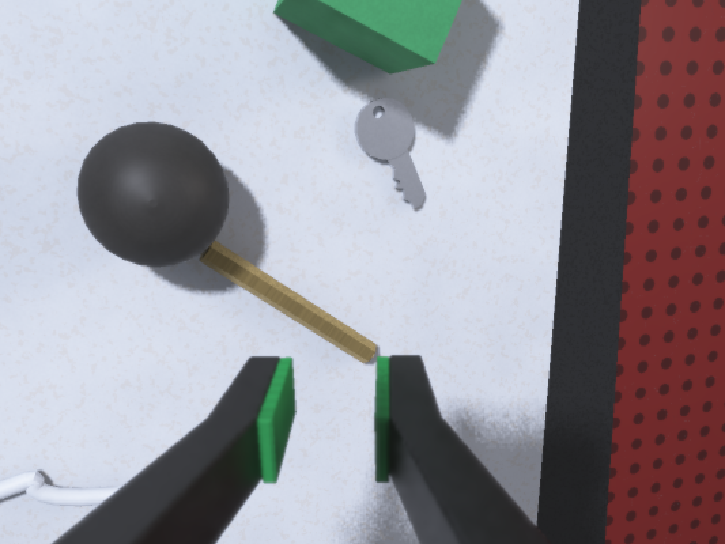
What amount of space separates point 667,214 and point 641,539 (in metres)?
0.563

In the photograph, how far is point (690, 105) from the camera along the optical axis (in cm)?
96.9

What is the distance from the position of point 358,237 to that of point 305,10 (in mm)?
74

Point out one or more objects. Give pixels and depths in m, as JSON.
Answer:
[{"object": "ball", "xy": [153, 193], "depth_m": 0.170}, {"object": "key", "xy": [391, 143], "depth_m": 0.220}]

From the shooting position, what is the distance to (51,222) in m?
0.202

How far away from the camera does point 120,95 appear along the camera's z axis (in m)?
0.200

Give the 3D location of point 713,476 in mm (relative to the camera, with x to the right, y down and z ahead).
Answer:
(614, 358, 1135)

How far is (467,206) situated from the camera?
23.5cm

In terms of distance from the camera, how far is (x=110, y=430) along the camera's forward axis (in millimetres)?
219

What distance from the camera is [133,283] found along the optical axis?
21.2 cm

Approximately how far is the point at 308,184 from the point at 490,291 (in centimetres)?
7.8

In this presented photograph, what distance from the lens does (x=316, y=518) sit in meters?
0.246

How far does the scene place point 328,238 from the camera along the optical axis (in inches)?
8.86

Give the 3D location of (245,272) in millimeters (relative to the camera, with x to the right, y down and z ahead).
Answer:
(-37, 0, 213)
